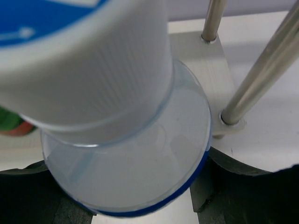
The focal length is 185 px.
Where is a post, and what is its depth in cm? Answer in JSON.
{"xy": [261, 70], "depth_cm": 15.6}
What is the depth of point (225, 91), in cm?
28.1
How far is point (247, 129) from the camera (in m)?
0.320
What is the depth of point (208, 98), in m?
0.277
